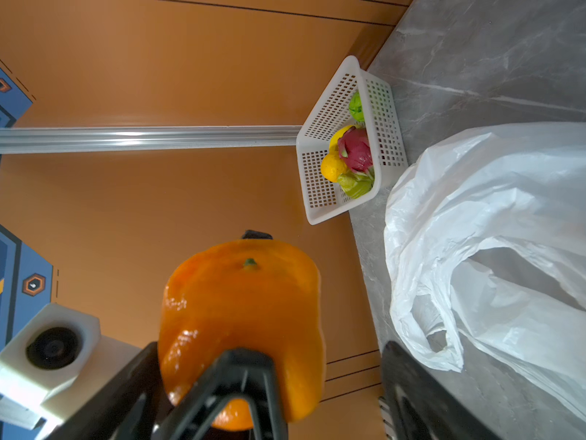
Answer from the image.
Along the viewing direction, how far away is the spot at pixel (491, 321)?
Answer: About 0.295 meters
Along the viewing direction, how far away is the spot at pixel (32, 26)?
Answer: About 0.361 meters
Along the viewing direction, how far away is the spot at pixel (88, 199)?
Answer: About 0.578 meters
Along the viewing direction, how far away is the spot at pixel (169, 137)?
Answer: About 0.661 meters
